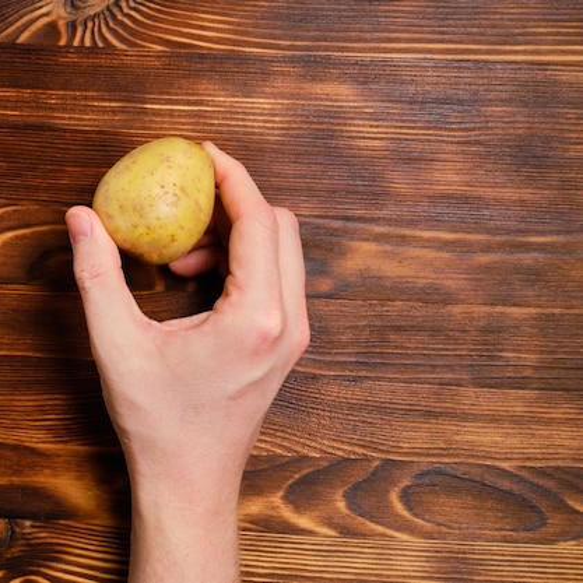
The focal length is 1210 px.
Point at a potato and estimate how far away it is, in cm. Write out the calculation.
Location: (158, 199)
Endpoints: (123, 249), (196, 144)
Size in pixels = sqrt((196 - 123)^2 + (249 - 144)^2) = 128 px
Actual size: about 6.2 cm
Depth = focal length * actual size / size in pixels = 1210 * 6.2 / 128 = 58.6 cm
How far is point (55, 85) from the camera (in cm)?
66.3
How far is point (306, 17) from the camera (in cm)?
65.6
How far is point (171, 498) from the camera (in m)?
0.601
